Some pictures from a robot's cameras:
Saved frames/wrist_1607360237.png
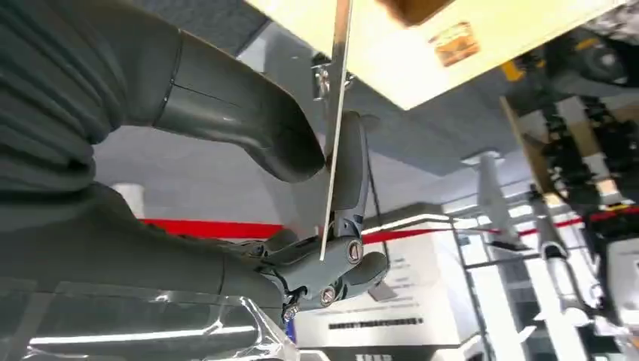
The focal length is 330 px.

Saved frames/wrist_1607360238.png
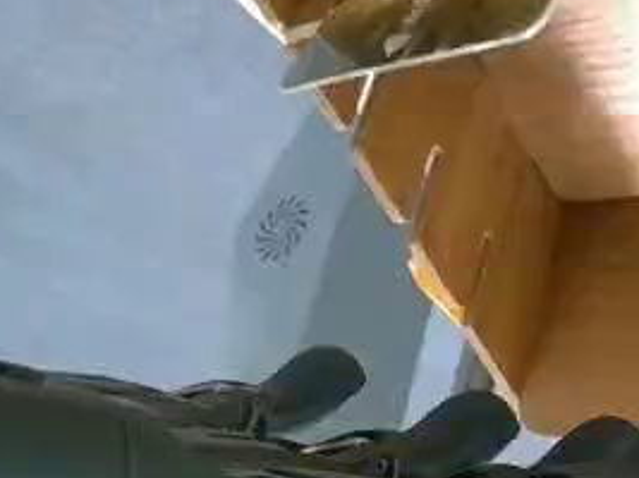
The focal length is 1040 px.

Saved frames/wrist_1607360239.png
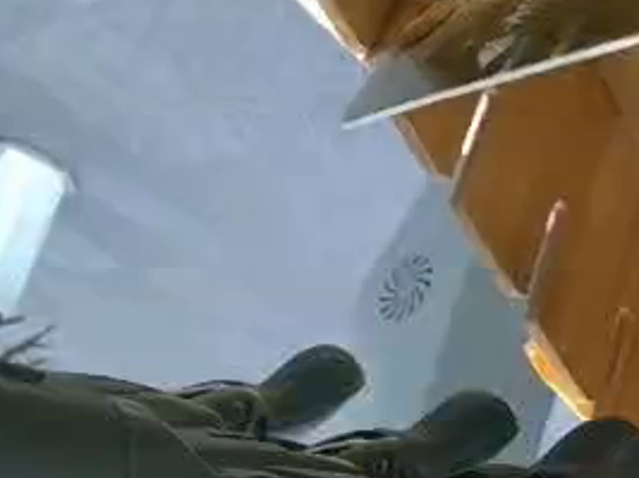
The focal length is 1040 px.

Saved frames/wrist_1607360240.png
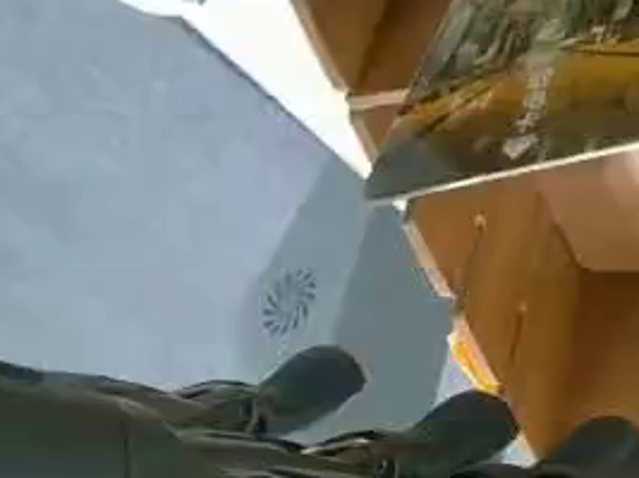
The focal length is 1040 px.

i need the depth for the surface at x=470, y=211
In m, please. 0.2 m.
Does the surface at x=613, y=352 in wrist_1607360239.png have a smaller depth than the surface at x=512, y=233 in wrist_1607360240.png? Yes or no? Yes.
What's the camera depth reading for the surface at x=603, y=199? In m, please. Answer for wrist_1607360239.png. 0.2 m.
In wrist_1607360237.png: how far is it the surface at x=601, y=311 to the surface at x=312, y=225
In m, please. 1.3 m.
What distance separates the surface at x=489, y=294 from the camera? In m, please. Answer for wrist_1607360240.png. 0.2 m.
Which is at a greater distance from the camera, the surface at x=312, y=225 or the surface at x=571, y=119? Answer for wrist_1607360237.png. The surface at x=571, y=119.
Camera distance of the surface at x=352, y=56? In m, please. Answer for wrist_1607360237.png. 0.5 m.
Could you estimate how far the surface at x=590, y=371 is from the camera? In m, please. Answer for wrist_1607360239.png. 0.2 m.
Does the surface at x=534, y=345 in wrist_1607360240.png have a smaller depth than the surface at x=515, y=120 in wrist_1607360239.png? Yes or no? No.
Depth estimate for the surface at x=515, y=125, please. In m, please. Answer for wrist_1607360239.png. 0.2 m.
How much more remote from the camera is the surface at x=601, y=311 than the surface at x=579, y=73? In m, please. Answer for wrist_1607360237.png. 0.7 m.
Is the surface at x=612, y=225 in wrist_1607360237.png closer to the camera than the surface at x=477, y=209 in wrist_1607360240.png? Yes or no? No.
